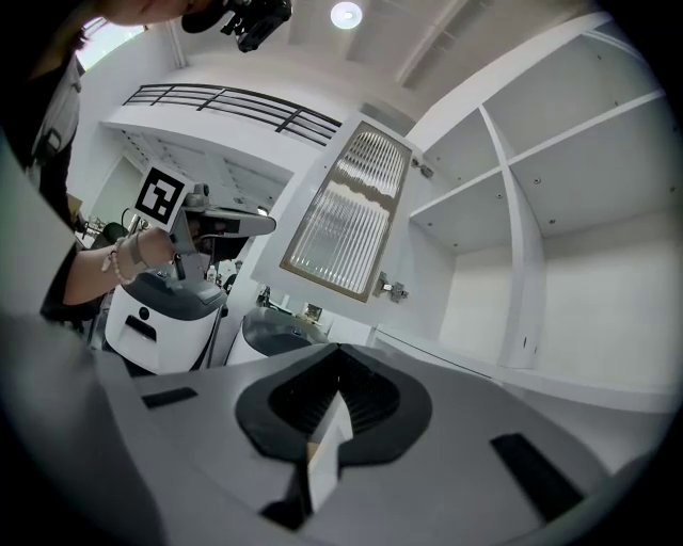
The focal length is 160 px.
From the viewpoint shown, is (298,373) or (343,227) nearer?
(298,373)

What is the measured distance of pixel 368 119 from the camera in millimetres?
421

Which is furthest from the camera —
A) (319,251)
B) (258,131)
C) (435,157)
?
(258,131)

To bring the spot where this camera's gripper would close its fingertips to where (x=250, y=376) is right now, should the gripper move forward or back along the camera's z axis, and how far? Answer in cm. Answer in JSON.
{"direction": "back", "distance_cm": 4.7}

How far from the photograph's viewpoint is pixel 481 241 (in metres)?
0.376

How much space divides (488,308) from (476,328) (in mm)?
62

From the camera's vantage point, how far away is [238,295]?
1.221 m

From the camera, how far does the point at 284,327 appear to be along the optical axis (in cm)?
70.9

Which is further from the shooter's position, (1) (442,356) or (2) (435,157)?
(2) (435,157)

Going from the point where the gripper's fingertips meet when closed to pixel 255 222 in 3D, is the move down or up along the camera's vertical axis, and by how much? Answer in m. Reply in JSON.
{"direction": "up", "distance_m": 0.116}

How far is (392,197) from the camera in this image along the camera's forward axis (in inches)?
16.21

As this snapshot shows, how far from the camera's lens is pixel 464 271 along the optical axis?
0.438 meters

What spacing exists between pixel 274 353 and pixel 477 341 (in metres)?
0.747

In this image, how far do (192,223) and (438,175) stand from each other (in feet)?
2.258

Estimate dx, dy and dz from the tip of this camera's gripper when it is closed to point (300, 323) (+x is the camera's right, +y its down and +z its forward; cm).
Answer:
(-20.1, 23.6, 69.5)

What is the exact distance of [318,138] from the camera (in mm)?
1809

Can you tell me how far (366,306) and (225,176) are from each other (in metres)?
3.341

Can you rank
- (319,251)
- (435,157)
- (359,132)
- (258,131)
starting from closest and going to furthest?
(319,251) → (359,132) → (435,157) → (258,131)

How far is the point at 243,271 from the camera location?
1.269 metres

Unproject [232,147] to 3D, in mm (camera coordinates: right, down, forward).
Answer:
(-1180, -1316, 1318)

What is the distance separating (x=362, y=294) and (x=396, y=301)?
9.8 centimetres

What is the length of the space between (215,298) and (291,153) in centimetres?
161.0

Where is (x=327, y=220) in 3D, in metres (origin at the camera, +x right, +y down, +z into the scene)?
(-0.031, -0.111, 0.363)

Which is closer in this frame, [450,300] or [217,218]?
[217,218]

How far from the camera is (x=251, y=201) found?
9.635 feet

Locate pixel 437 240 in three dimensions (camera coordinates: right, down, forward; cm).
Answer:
(29.9, -8.6, 45.4)

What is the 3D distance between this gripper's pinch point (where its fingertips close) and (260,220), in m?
0.187
